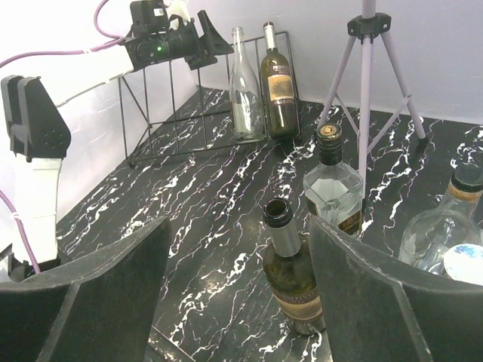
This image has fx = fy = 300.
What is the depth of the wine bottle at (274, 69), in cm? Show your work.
Physical span ≈ 29.5 cm
Opposite edges: (268, 22), (284, 136)
Span in the image = sqrt((284 - 268)^2 + (136 - 22)^2) = 115 px
Distance = focal length * physical span / span in the image = 300 * 29.5 / 115 = 77.0 cm
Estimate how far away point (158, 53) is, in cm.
58.3
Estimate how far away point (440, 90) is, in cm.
65.3
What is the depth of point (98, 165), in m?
0.901
